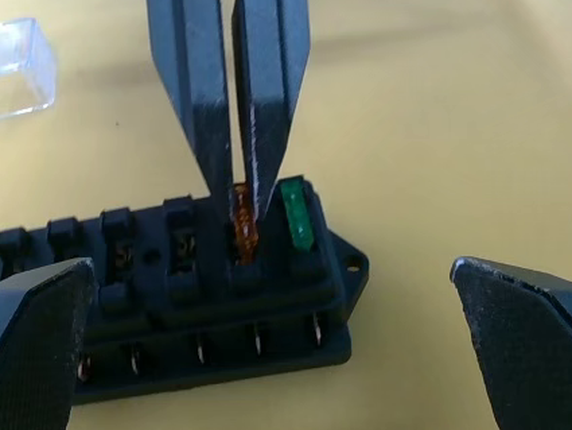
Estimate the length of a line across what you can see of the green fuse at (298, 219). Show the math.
True size ≈ 1.9 cm
Endpoints: (290, 179), (305, 250)
Size in the image = √((305 - 290)² + (250 - 179)²) = 73 px
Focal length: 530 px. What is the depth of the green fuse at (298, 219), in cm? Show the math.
Depth = focal length · true size / size in the image = 530 · 1.9 / 73 = 13.8 cm
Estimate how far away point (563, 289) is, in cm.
7.4
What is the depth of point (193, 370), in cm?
13.4
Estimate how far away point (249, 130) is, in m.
0.113
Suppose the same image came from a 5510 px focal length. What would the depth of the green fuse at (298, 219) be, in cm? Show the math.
Depth = focal length · true size / size in the image = 5510 · 1.9 / 73 = 143.4 cm
